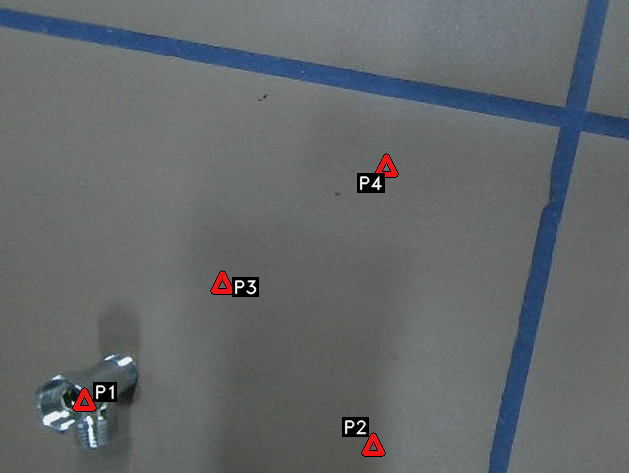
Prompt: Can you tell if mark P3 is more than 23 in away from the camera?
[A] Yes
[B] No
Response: [B]

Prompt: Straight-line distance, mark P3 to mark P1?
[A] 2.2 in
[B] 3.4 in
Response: [B]

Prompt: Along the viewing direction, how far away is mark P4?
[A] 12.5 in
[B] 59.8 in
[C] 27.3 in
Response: [A]

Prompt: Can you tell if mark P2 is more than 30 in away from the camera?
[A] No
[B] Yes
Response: [A]

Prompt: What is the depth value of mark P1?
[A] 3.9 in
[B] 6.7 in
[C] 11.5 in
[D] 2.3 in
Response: [C]

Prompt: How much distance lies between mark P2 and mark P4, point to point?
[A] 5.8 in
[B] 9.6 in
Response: [A]

